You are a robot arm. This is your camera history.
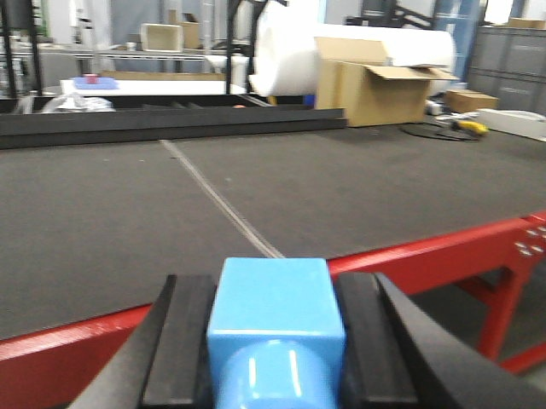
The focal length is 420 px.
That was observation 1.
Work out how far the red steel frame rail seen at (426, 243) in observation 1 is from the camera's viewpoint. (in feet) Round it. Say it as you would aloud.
Three feet
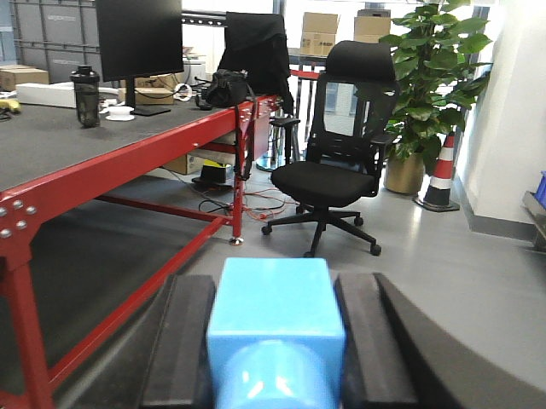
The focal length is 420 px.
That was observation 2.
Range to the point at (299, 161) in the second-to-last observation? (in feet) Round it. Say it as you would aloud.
Four feet
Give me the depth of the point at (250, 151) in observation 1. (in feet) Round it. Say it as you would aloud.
Four feet
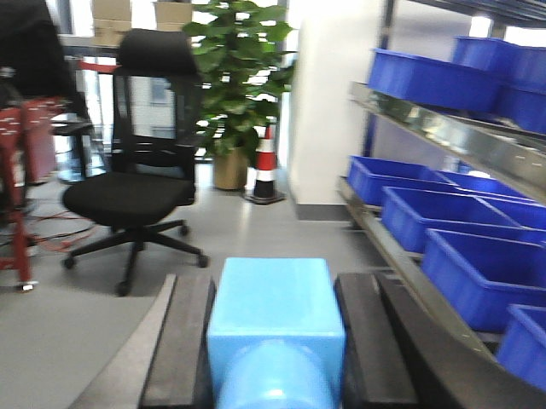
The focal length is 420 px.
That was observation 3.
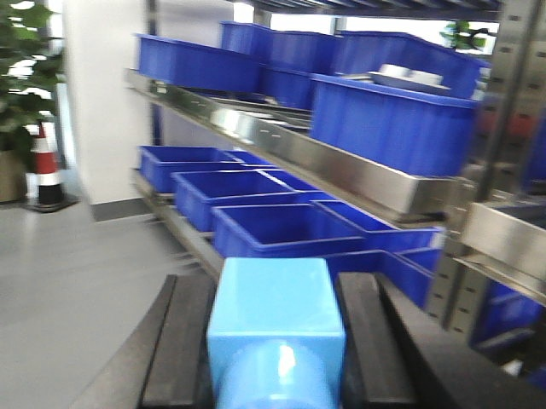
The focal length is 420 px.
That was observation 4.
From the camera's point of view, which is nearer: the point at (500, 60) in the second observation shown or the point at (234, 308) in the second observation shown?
The point at (234, 308) in the second observation shown
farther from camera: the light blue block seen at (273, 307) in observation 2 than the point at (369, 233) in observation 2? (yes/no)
No
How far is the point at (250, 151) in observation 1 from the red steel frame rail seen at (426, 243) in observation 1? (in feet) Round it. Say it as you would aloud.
Two feet
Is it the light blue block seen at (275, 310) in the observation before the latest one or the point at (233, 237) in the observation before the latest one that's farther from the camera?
The point at (233, 237) in the observation before the latest one
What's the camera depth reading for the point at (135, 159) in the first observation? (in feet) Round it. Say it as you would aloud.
Four feet
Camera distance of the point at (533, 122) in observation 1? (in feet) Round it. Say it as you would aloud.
Six feet
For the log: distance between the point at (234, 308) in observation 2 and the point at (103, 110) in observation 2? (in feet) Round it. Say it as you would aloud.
Six feet
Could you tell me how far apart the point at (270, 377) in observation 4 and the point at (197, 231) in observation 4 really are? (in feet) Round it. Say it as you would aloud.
Five feet
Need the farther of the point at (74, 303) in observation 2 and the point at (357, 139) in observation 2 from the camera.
The point at (357, 139) in observation 2
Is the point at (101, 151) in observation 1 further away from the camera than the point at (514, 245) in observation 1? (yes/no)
Yes
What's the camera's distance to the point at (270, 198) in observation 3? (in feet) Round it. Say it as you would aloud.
Nine feet
